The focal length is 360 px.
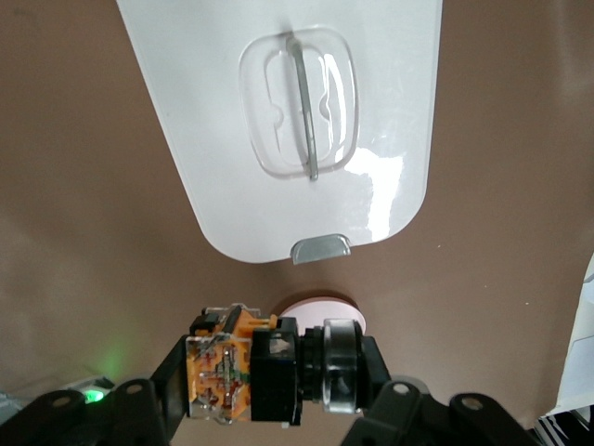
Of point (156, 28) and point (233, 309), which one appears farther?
point (156, 28)

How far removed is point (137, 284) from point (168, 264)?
0.232 feet

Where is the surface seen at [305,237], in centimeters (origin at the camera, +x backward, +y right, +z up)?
(-38.3, 0.6, -1.1)

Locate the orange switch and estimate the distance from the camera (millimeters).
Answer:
[246,376], 131 millimeters

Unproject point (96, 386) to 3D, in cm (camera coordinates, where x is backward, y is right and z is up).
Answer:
(-74.7, -42.5, -33.5)

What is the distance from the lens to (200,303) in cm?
63.9

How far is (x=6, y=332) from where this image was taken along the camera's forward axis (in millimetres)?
628

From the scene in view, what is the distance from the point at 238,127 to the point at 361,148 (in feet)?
0.371

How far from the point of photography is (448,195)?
0.565 m

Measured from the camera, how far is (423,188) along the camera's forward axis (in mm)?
368

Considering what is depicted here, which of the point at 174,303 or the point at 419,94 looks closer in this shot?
the point at 419,94

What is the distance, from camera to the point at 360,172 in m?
0.348

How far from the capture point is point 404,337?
76.9 cm

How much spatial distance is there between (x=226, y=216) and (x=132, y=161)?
0.204 meters

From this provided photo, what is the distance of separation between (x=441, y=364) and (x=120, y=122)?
829mm

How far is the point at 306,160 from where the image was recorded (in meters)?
0.334

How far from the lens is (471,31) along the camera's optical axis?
428mm

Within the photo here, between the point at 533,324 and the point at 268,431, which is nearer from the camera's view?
the point at 533,324
